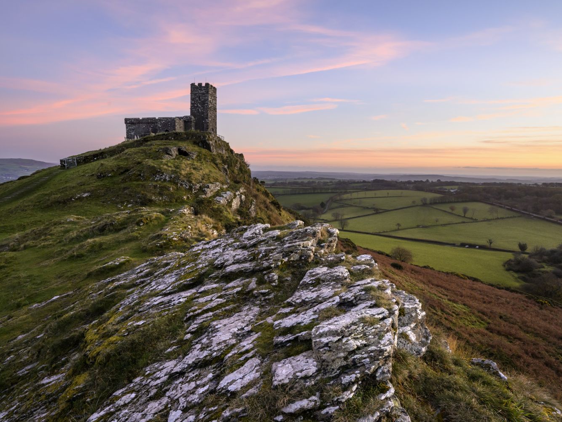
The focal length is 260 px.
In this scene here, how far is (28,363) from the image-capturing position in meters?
8.79

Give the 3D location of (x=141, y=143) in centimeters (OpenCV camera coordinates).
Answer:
(-2297, -1107, 4135)

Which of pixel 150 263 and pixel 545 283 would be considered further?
pixel 545 283

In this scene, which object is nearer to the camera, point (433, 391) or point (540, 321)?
point (433, 391)

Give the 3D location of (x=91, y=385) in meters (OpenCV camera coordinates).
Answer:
(-4.97, 4.56, 6.59)

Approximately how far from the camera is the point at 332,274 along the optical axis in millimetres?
8148

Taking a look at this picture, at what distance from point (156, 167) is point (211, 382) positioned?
30.4 meters

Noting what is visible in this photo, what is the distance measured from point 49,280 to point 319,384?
685 inches

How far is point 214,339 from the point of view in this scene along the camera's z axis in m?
6.52

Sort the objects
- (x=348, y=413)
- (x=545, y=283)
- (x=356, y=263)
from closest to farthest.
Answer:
(x=348, y=413) → (x=356, y=263) → (x=545, y=283)

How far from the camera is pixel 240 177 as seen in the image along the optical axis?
44.4 meters

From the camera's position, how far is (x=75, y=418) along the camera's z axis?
5.93 metres

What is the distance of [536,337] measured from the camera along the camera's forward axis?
27.1 m

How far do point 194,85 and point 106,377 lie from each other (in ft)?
151

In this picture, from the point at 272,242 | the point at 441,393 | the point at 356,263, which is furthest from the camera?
the point at 272,242

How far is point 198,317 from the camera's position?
25.0ft

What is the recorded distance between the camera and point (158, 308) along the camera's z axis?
8.69 meters

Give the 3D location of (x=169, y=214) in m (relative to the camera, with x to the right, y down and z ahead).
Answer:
(-9.82, 0.32, 22.28)

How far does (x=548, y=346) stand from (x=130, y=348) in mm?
36217

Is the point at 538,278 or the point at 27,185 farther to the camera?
the point at 538,278

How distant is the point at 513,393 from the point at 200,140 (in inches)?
1681

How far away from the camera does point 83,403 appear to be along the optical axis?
20.5ft

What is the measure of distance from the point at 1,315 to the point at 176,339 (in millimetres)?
12105
